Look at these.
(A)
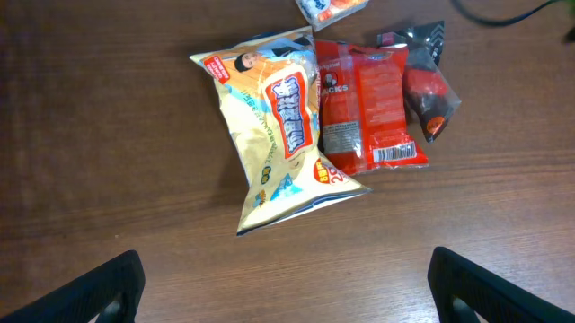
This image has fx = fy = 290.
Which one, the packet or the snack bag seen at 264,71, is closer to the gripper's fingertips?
the snack bag
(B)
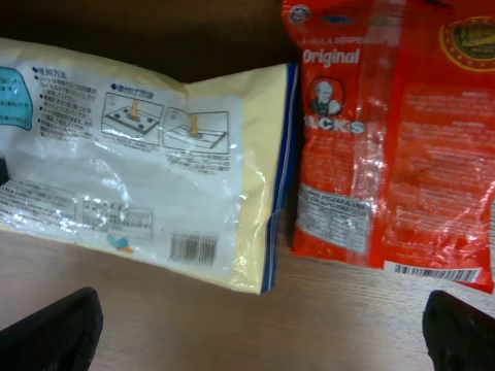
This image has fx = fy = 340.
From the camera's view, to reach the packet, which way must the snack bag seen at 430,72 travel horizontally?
left
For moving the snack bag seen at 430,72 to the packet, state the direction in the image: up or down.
down
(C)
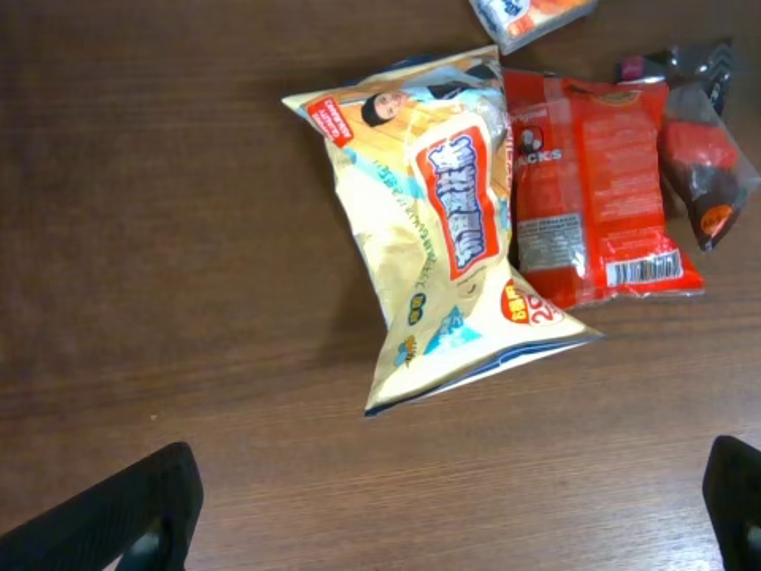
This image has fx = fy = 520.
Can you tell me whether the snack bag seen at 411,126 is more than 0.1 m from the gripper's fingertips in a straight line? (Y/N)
Y
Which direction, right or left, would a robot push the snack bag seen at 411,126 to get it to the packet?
right
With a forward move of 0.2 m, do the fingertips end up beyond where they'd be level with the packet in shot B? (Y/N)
Y
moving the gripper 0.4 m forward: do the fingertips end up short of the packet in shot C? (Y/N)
N
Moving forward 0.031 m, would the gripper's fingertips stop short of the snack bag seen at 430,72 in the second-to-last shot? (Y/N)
Y
